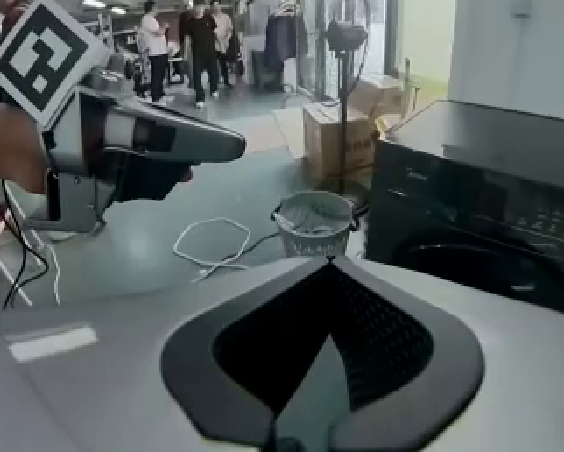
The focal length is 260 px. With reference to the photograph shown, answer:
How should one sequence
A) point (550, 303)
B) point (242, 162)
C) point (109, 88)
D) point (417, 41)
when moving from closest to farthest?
1. point (109, 88)
2. point (550, 303)
3. point (417, 41)
4. point (242, 162)

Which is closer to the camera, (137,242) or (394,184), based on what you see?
(394,184)

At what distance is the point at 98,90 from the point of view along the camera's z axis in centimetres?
14.9

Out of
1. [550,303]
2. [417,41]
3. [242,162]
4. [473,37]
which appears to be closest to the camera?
[550,303]

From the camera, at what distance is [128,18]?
13.401 ft

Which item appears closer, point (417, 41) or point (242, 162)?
point (417, 41)

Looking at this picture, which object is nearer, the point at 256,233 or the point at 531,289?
the point at 531,289

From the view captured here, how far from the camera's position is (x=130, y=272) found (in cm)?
139.2

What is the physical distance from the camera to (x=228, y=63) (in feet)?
14.541

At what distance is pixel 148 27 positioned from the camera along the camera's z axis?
3020mm

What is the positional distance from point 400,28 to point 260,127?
180.2 cm

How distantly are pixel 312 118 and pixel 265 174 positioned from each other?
581mm

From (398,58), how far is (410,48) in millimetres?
178

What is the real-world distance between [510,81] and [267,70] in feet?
13.715

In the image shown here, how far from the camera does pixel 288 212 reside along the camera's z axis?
129.1 cm

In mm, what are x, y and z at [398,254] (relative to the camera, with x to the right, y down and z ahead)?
(276, 81, 623)

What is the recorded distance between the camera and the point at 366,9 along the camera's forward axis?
1716 millimetres

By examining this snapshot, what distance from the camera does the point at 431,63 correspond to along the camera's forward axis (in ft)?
4.620

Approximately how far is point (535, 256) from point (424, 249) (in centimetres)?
22.8

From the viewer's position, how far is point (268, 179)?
1.977m

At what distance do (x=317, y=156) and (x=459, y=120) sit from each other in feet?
4.177

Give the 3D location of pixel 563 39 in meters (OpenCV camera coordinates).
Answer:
(1.032, -0.600, 0.463)

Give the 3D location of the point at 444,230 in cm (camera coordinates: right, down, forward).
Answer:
(32.0, 2.6, 48.4)
